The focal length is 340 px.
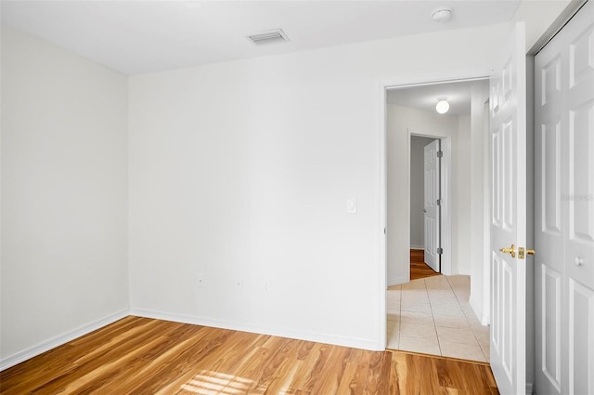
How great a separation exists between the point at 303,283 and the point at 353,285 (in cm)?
41

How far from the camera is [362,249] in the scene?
2617mm

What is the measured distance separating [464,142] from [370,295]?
3.42 m

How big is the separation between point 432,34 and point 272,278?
7.45 ft

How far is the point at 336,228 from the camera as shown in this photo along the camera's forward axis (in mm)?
2686

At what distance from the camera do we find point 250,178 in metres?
2.94

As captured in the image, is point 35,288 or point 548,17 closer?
point 548,17

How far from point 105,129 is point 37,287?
4.73ft

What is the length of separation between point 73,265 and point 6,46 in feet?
5.58

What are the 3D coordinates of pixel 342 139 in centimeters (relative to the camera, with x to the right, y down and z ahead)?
(36, -46, 266)

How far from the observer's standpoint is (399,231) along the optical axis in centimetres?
453

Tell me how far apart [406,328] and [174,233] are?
91.4 inches

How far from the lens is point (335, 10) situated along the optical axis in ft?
7.08

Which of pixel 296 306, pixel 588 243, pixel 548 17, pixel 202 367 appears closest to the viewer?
pixel 588 243

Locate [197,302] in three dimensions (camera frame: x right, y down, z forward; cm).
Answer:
(-93, 98, 313)

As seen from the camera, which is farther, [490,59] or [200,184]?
[200,184]

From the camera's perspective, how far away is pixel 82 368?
7.64 ft

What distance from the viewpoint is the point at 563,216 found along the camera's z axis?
1.60m

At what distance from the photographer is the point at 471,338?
2756mm

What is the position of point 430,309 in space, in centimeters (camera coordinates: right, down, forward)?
(138, 116, 347)

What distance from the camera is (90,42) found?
103 inches

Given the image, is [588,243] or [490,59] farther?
[490,59]

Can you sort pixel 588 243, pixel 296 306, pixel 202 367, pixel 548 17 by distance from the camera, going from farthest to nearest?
pixel 296 306 > pixel 202 367 > pixel 548 17 > pixel 588 243
